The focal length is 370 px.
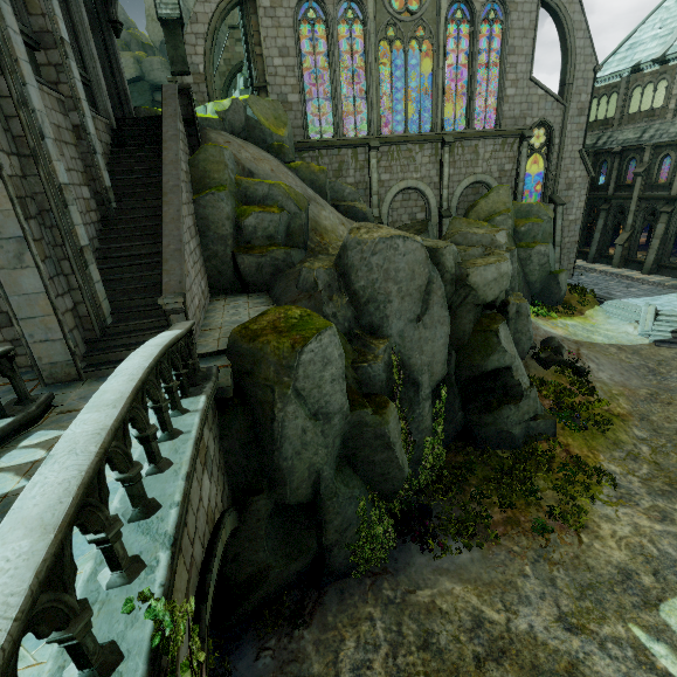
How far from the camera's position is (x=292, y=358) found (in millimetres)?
7705

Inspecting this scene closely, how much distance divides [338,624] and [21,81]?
13248 mm

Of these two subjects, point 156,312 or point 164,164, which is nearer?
point 156,312

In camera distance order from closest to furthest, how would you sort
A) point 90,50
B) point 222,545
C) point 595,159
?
point 222,545 → point 90,50 → point 595,159

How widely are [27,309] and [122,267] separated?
276 centimetres

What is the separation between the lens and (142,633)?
261 cm

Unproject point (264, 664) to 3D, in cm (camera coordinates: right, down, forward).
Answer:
(-164, 728, 816)

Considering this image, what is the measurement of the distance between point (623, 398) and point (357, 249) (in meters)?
14.3

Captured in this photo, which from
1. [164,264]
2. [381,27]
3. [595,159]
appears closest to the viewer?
[164,264]

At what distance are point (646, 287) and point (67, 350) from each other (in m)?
33.8

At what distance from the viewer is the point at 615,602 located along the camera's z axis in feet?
29.1

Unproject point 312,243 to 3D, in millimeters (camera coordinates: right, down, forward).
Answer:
(-1079, -3937, 15750)

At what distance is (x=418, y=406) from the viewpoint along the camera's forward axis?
1166cm

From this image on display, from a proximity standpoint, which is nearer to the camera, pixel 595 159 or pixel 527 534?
pixel 527 534

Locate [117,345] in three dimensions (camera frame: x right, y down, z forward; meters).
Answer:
(-5.25, 0.18, 8.87)

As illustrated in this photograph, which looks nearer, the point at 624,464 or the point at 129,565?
the point at 129,565

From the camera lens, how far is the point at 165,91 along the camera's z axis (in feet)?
43.8

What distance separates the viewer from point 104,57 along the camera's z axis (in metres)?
15.1

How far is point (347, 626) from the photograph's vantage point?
878 cm

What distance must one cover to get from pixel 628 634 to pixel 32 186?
1593cm

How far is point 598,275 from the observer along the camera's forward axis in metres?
30.6

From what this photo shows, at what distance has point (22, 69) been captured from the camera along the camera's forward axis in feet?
23.4

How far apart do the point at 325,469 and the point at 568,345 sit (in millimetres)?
16588
